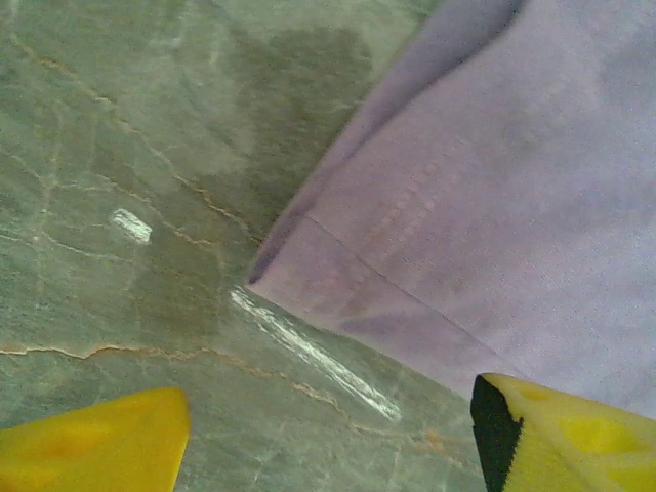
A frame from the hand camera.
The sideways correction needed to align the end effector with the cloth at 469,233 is four centimetres to the right.
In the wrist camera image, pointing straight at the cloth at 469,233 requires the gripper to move up.
